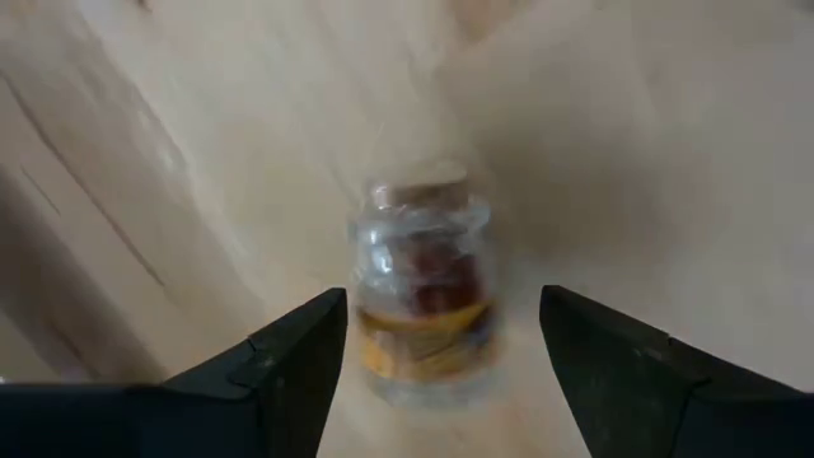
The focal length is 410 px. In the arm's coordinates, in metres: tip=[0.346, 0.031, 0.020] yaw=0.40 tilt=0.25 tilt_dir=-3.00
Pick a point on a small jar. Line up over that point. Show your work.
Small jar: at (425, 285)
Where the gripper would land: (449, 299)
Offset right in the image ≈ -0.007 m
Offset up in the image ≈ 0.004 m
Image right, in the arm's axes = (cos(yaw), sin(yaw)) = (cos(0.40), sin(0.40)) = (0.921, 0.389)
Image up, in the arm's axes = (-sin(yaw), cos(yaw)) = (-0.389, 0.921)
Move = offset right · image right + offset up · image up = -0.007 · (0.921, 0.389) + 0.004 · (-0.389, 0.921) = (-0.008, 0.001) m
Goal = tip + move = (0.346, 0.031) + (-0.008, 0.001) = (0.338, 0.032) m
Length of the move = √((-0.008)² + 0.001²) = 0.008 m
Lined up to begin with (within 0.02 m)? 0.008 < 0.02, so yes
